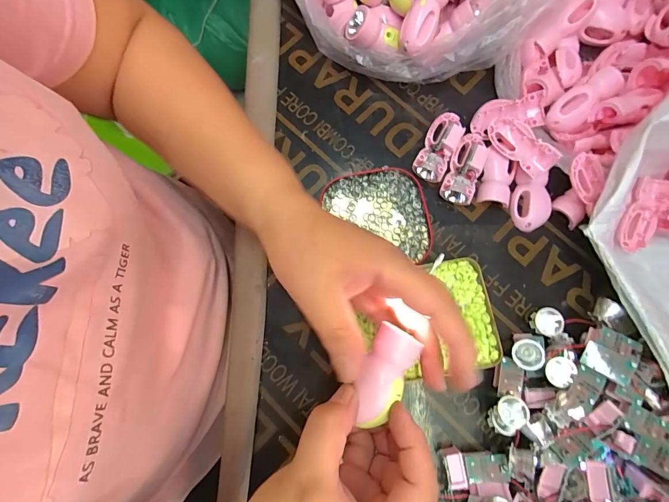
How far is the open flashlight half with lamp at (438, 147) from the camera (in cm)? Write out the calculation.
Edge pixels: (454, 113), (423, 179)
True span ≈ 7.2 cm
Apparent span = √((454 − 423)² + (179 − 113)²) = 73 px
Focal length ≈ 350 px
Distance from the camera = focal length × true span ÷ apparent span = 350 × 7.2 ÷ 73 = 34.5 cm
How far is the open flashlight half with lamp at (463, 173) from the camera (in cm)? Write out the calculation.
Edge pixels: (477, 134), (452, 203)
True span ≈ 7.0 cm
Apparent span = √((477 − 452)² + (203 − 134)²) = 73 px
Distance from the camera = focal length × true span ÷ apparent span = 350 × 7.0 ÷ 73 = 33.6 cm
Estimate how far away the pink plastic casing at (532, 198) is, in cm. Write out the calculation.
Edge pixels: (519, 166), (519, 230)
True span ≈ 6.1 cm
Apparent span = 230 − 166 = 64 px
Distance from the camera = focal length × true span ÷ apparent span = 350 × 6.1 ÷ 64 = 33.4 cm
